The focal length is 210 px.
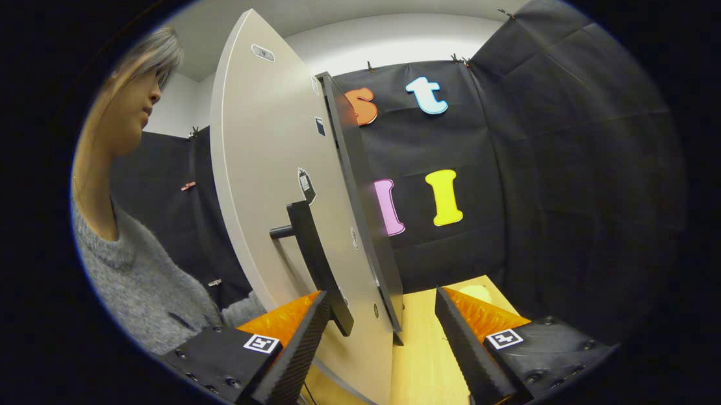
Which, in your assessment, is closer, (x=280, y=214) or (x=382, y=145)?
(x=280, y=214)

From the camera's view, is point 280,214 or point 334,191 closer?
point 280,214

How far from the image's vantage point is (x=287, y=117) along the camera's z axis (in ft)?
0.78

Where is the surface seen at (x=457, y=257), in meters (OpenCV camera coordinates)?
(0.498, 0.329, 0.963)

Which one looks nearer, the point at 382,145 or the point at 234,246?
the point at 234,246

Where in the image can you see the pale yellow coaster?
[477,293]

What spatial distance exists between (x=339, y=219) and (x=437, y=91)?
1048mm

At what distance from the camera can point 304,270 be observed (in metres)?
0.18

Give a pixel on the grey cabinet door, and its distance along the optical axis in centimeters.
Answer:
(267,206), 16.3 centimeters

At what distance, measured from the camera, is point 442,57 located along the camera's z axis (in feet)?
3.06

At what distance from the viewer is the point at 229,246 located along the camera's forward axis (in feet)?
3.20

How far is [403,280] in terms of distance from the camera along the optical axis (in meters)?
1.00

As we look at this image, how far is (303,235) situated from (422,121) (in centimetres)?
101.9

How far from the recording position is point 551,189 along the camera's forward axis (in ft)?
2.04

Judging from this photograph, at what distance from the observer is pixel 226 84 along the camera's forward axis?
0.12 m

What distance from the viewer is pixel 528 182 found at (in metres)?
0.75

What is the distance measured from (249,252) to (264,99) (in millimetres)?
176

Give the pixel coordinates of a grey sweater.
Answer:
(138,284)

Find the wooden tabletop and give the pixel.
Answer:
(417, 362)

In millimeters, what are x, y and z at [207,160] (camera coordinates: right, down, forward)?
(-957, -282, 1010)

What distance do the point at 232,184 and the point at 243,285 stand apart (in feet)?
3.80
